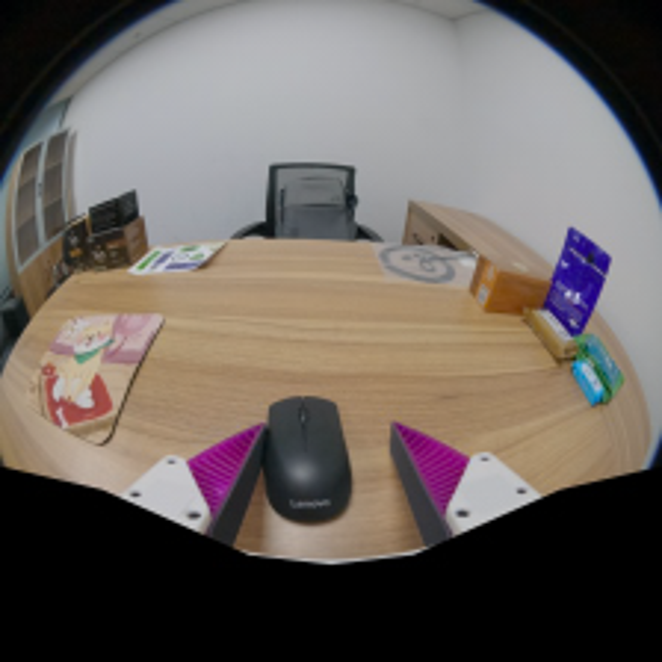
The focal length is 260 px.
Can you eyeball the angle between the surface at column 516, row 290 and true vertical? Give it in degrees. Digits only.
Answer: 5
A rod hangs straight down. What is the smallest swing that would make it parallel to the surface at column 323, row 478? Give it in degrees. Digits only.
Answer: 64
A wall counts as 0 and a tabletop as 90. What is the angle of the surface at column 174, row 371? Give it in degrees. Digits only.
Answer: 90
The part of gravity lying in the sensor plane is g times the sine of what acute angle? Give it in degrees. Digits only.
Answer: 51
